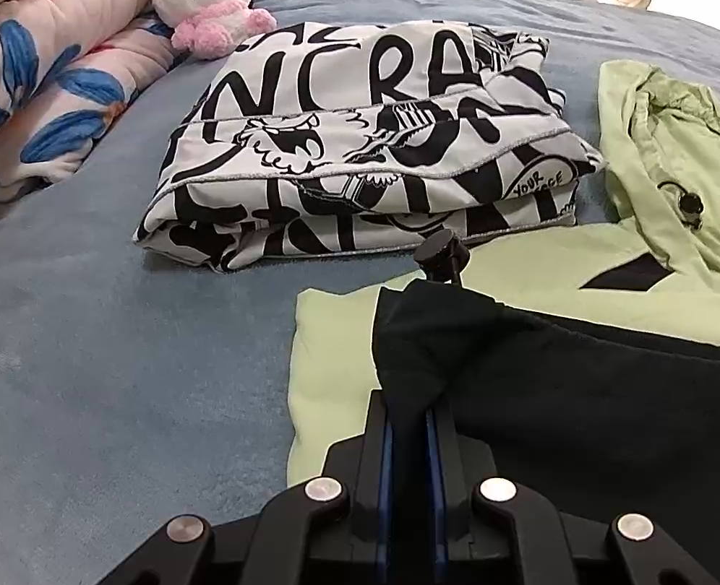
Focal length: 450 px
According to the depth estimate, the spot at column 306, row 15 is 0.72 m from the camera.
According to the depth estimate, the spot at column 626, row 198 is 0.25 m from the camera.
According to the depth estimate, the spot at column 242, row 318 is 0.25 m from the camera.
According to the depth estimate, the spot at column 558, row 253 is 0.24 m from the camera.
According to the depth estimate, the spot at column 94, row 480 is 0.18 m from the camera.
